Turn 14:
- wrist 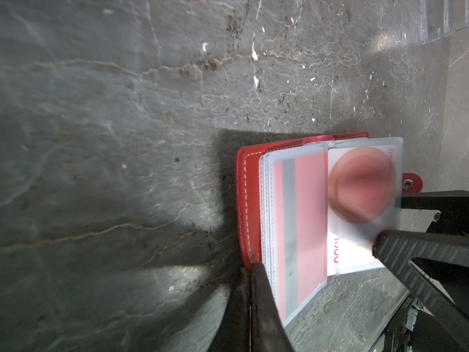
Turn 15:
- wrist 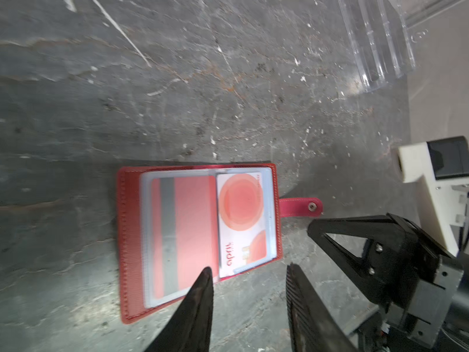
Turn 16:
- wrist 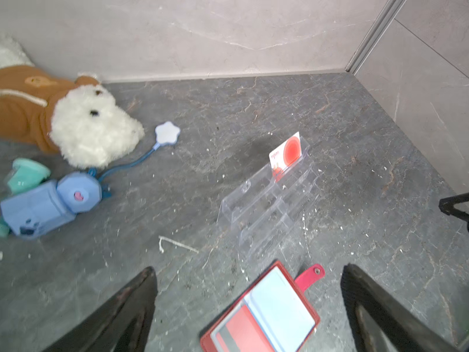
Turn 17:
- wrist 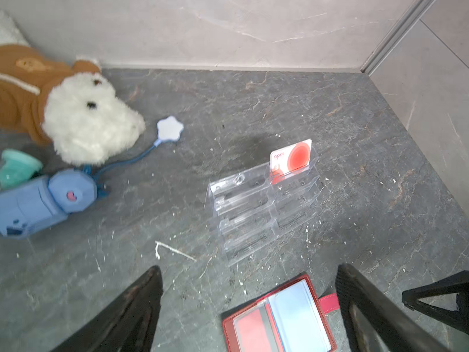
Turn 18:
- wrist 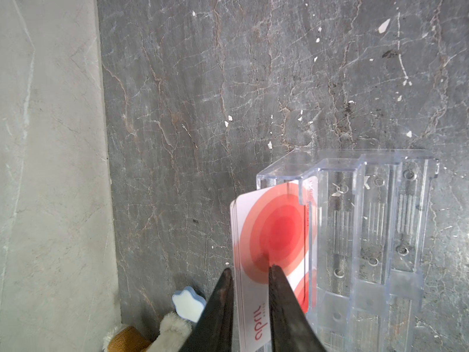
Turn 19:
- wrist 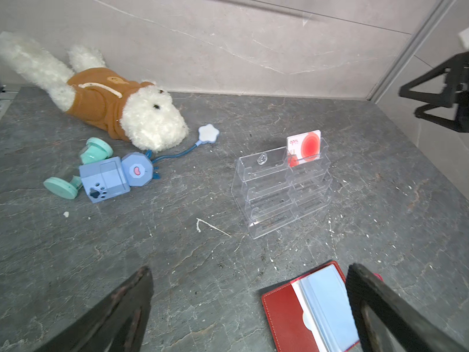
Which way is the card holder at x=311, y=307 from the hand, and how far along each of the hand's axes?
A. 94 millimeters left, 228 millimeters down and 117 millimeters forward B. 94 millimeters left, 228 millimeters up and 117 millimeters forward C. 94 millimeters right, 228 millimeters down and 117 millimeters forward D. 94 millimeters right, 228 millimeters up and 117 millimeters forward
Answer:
C
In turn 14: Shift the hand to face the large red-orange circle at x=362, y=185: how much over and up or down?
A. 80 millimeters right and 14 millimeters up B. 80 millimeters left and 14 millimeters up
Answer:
A
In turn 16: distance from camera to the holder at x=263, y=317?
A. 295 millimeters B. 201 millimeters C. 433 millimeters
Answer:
A
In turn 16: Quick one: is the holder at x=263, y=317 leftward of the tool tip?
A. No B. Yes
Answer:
A
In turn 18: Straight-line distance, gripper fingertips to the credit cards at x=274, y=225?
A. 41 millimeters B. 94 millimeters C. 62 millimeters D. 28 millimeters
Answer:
D
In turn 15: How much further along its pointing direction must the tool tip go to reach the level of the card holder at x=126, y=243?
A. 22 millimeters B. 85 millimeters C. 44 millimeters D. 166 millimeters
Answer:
C
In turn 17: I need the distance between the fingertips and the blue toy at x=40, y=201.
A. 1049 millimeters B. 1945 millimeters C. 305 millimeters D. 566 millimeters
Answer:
C
